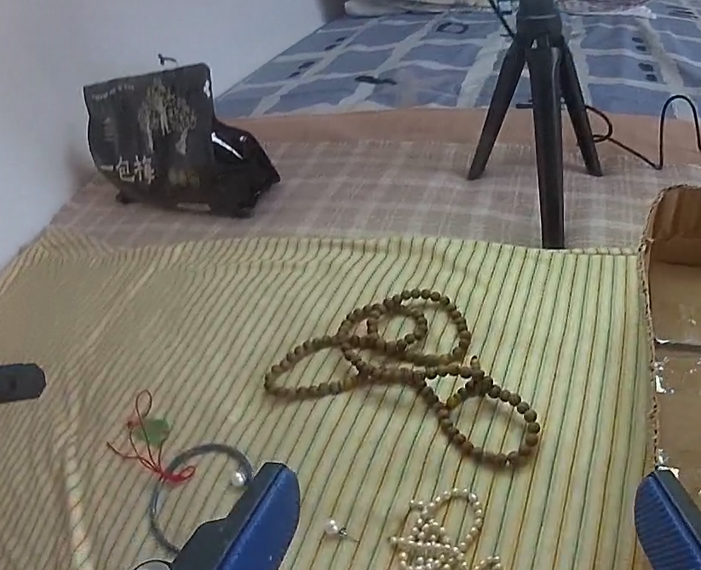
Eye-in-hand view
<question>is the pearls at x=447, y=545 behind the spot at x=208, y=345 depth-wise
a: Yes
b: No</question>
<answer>b</answer>
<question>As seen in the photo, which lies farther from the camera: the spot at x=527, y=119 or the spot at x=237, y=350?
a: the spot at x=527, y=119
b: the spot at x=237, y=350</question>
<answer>a</answer>
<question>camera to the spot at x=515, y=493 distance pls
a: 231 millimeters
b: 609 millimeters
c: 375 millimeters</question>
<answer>a</answer>
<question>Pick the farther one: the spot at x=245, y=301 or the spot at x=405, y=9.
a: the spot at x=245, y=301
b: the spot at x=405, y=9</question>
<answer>b</answer>
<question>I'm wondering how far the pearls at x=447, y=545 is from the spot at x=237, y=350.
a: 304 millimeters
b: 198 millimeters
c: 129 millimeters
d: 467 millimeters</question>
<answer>b</answer>
